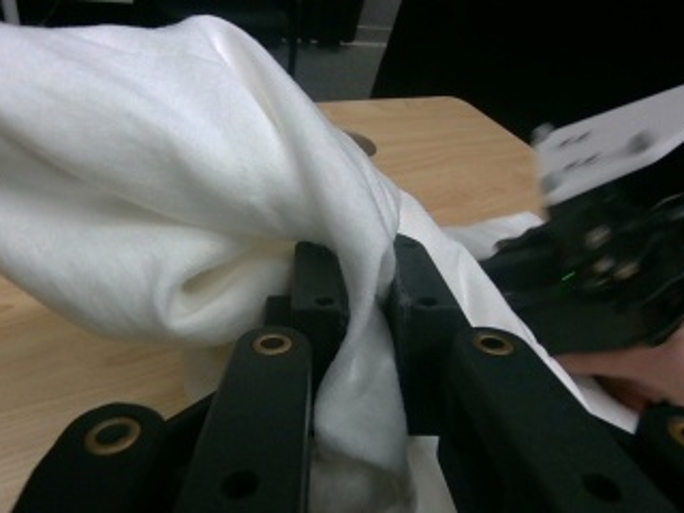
<question>Give me the range from the camera to point [445, 118].
a: 113.7 centimetres b: 58.5 centimetres c: 221.0 centimetres</question>
<answer>b: 58.5 centimetres</answer>
<question>Point [411, 285] — depth?
a: 9.1 centimetres b: 4.2 centimetres</question>
<answer>a: 9.1 centimetres</answer>
<question>Please report the distance between the lens and point [80, 208].
a: 22.4 centimetres b: 10.4 centimetres</question>
<answer>b: 10.4 centimetres</answer>
<question>Estimate the camera's range to point [311, 238].
a: 45.5 centimetres b: 11.2 centimetres c: 17.9 centimetres d: 28.6 centimetres</question>
<answer>b: 11.2 centimetres</answer>
